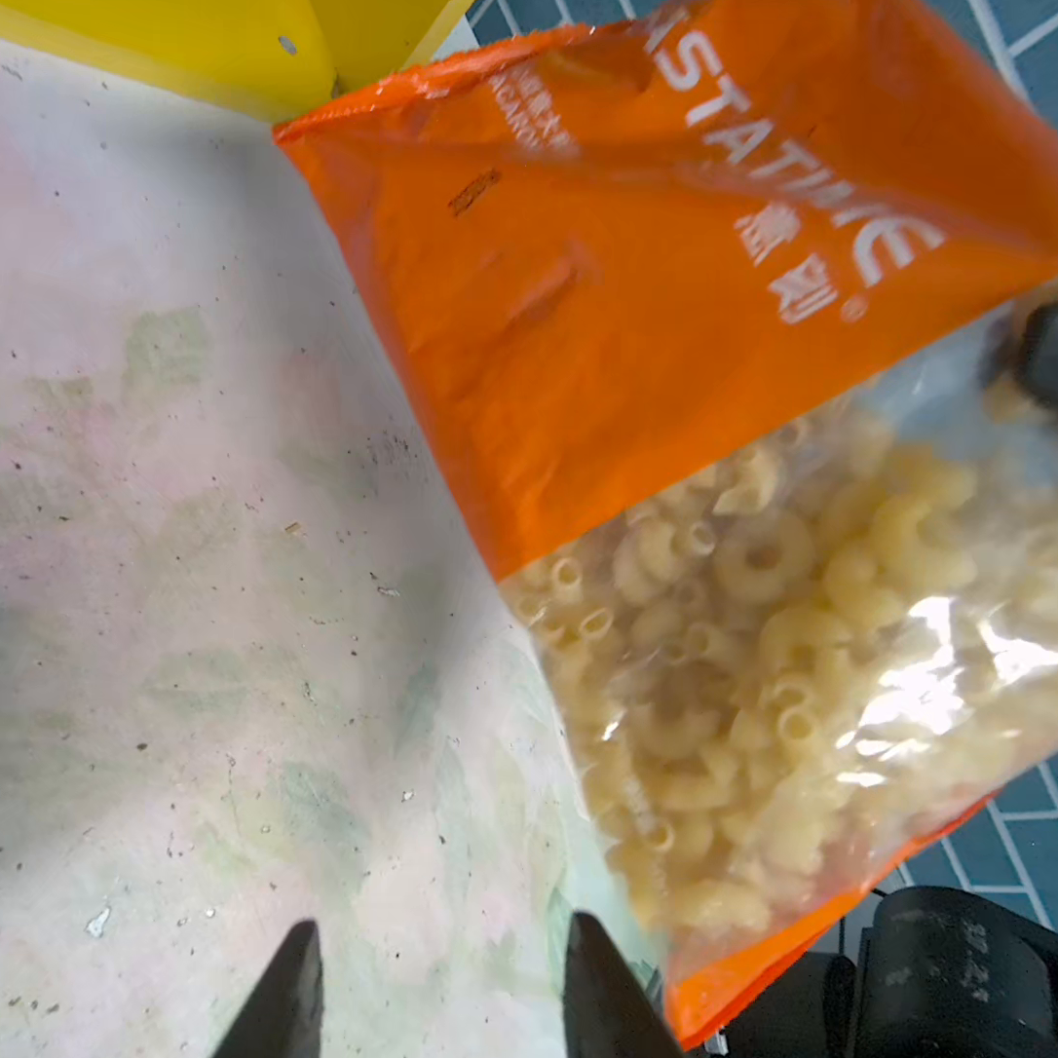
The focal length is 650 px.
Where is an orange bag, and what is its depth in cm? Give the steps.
Pixel: (662, 221)
Opposite edges: (412, 403), (940, 21)
Span in the image = √((940 - 412)² + (403 - 21)²) = 652 px
True span ≈ 16.4 cm
Distance from the camera = focal length · true span / span in the image = 650 · 16.4 / 652 = 16.3 cm
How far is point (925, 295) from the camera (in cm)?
14.4
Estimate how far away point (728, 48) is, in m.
0.18
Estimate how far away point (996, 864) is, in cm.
54.0
